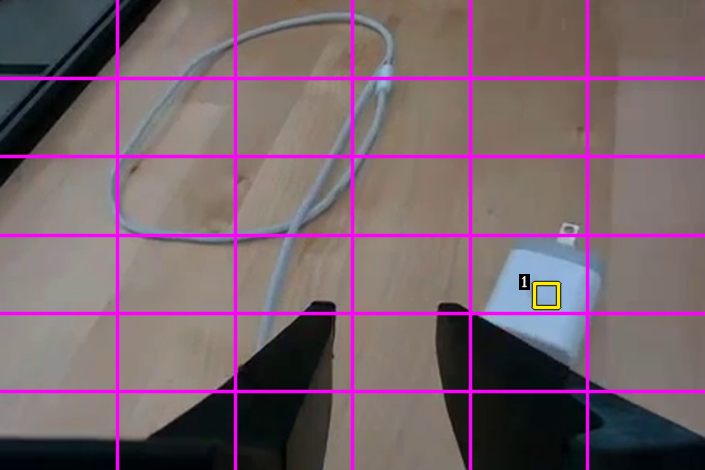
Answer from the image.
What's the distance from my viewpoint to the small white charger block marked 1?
The depth is 18.9 cm.
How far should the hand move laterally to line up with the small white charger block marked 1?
Close to 6.8 cm to the right.
